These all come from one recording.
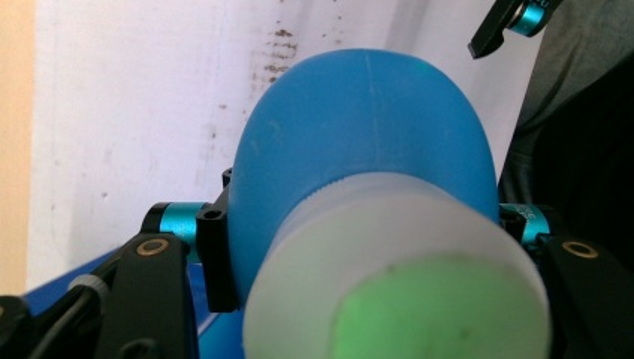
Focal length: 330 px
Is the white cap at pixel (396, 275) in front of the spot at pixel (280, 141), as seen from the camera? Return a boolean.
True
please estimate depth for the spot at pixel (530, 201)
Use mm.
Looks like 425 millimetres.
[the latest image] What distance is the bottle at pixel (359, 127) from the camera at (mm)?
Maybe 89 millimetres.
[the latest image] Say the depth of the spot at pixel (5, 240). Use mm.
394 millimetres from the camera.
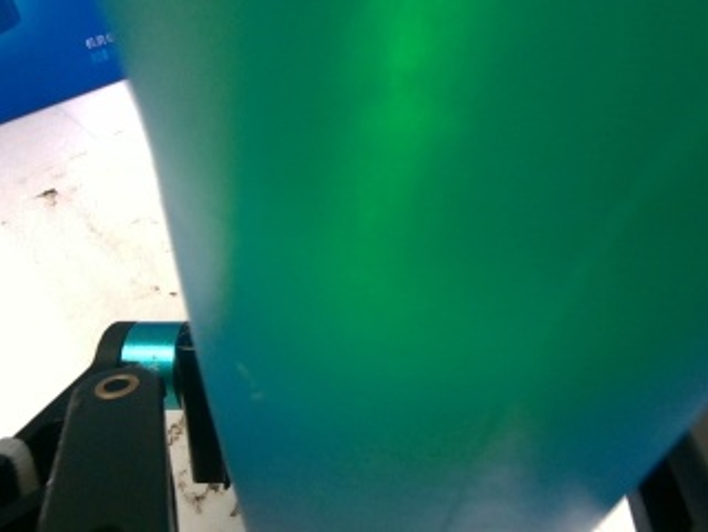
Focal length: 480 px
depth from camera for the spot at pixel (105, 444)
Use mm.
It's about 62 millimetres away.
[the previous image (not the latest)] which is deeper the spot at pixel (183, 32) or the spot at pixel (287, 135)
The spot at pixel (183, 32) sits farther back.
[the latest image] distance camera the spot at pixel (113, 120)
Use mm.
Looks like 278 millimetres.
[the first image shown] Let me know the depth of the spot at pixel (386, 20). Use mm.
Depth: 307 millimetres.
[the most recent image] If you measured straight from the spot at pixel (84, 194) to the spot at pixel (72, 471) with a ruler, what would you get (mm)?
About 210 millimetres, straight-line.
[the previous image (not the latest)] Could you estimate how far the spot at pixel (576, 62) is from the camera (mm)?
About 353 millimetres.
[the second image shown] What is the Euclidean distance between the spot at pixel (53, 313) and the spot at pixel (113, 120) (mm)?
Roughly 143 millimetres in a straight line.
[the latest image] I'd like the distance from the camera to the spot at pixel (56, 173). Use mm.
Estimated at 241 millimetres.
